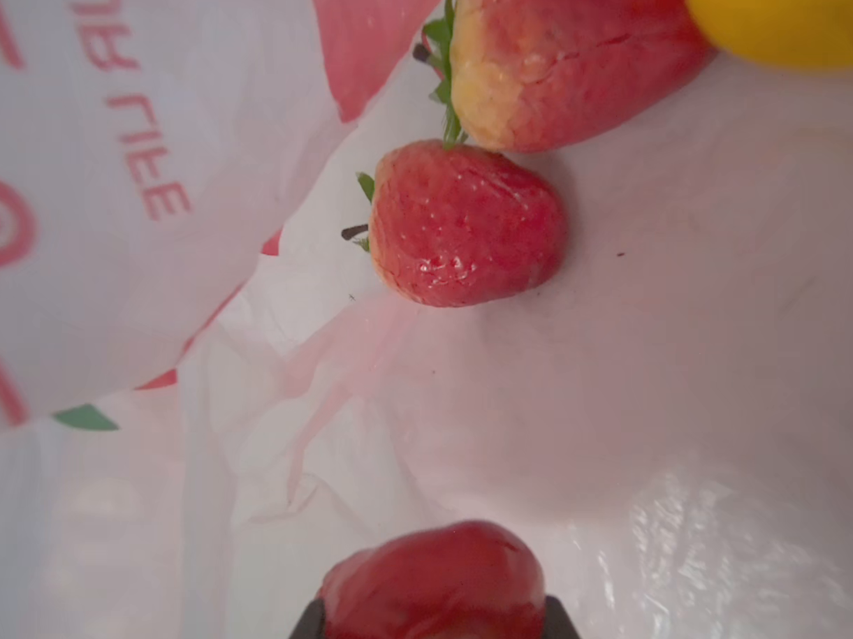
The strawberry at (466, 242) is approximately 5.8 centimetres in width.
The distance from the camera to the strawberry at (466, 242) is 13.3 centimetres.
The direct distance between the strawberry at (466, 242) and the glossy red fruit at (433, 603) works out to 9.0 centimetres.
